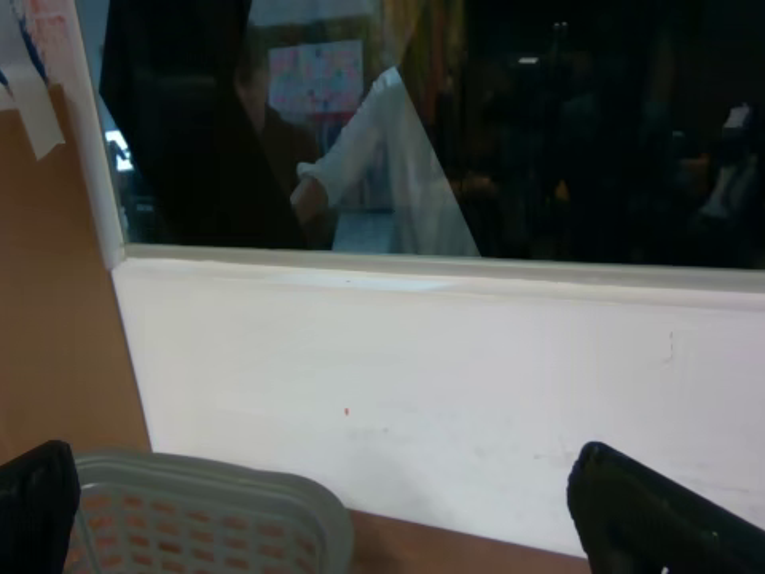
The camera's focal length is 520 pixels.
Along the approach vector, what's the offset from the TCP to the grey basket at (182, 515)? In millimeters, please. 249
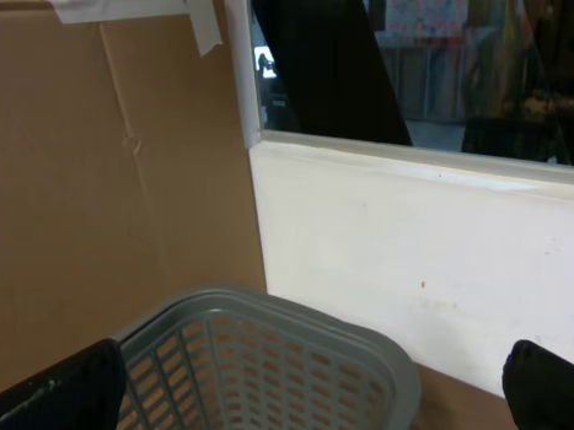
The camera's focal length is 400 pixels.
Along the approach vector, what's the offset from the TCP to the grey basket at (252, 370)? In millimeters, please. 294
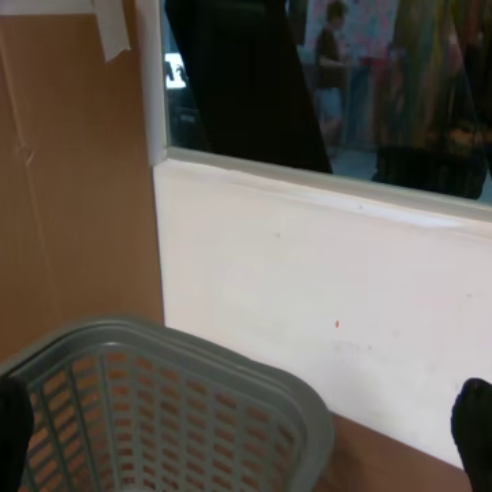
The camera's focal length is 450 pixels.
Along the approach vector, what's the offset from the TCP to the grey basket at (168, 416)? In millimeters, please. 283
